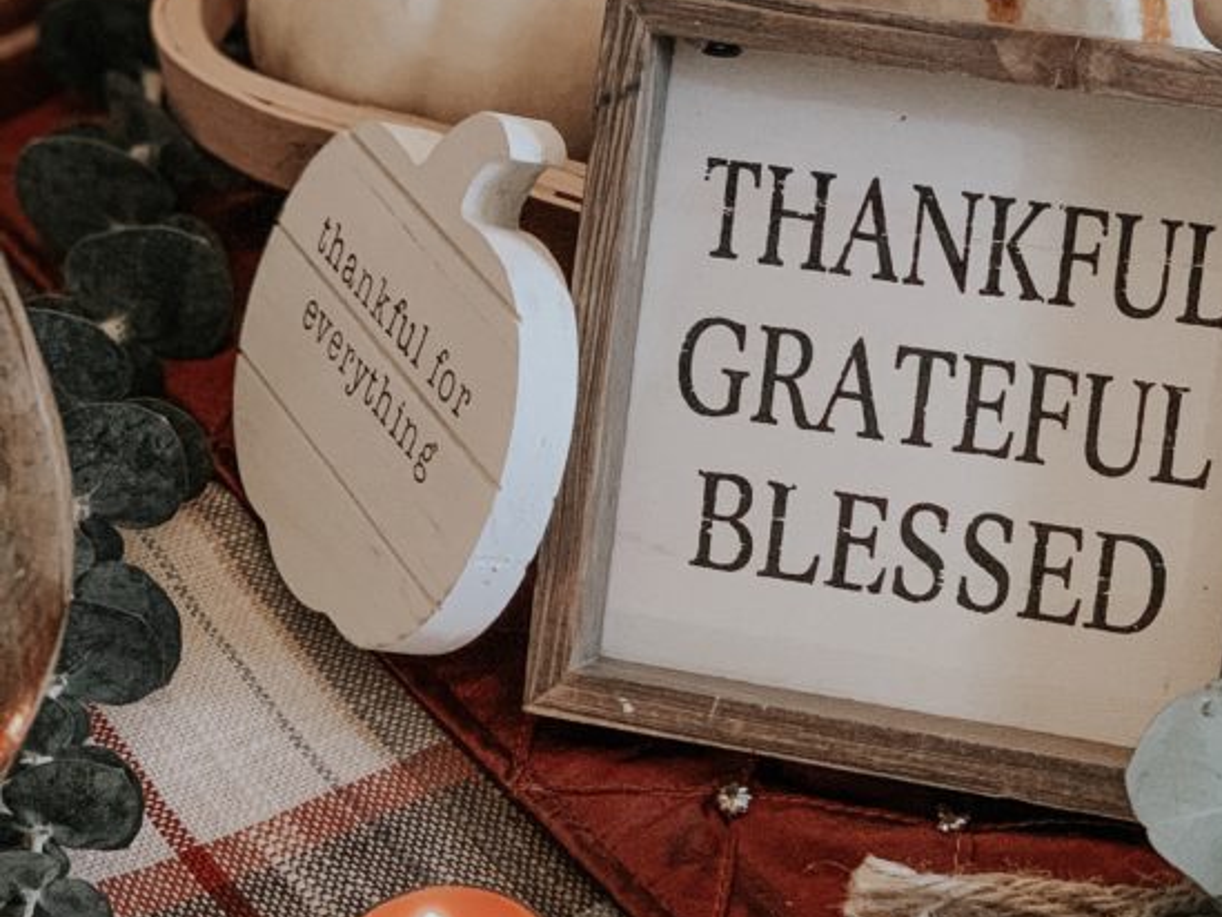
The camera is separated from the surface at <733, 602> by 628mm.
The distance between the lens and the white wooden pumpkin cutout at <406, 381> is 624mm.
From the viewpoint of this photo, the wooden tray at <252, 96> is 682mm away.
